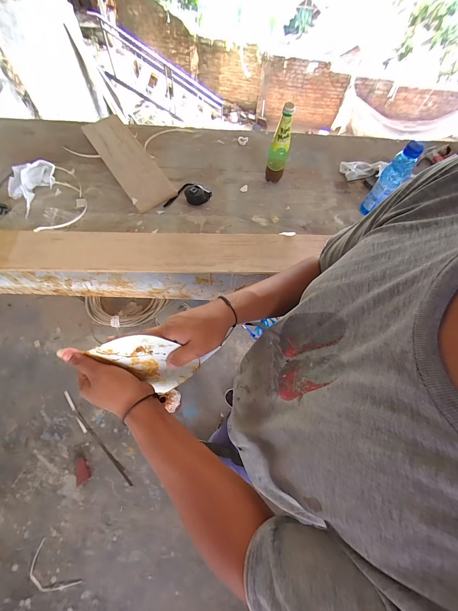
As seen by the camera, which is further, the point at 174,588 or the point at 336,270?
the point at 174,588

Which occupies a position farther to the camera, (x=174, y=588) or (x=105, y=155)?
(x=174, y=588)

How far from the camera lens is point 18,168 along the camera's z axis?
0.807 meters

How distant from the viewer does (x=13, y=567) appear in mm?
1041

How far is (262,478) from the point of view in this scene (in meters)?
0.429

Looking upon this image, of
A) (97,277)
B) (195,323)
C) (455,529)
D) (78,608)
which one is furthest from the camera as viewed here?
(78,608)

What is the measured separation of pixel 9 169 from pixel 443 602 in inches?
47.74

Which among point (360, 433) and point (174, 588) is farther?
point (174, 588)

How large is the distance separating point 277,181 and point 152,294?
0.555 metres

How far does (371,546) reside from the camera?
160 mm

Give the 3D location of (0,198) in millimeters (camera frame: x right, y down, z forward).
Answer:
(-689, -322, 771)

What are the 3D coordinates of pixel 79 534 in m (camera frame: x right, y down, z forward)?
(-0.636, 0.975, 1.089)

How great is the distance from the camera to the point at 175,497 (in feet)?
0.947

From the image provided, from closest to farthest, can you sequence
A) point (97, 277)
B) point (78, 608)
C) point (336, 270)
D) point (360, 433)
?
point (360, 433) → point (336, 270) → point (97, 277) → point (78, 608)

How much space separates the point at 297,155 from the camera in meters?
0.896

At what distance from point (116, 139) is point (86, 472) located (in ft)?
4.554

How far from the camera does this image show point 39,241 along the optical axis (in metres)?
0.703

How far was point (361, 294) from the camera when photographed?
233 millimetres

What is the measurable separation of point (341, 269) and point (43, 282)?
840mm

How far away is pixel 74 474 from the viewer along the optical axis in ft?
3.853

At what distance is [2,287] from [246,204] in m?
0.817

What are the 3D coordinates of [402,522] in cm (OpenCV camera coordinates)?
(10.0, 12.6, 14.8)

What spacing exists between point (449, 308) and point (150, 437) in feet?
1.053
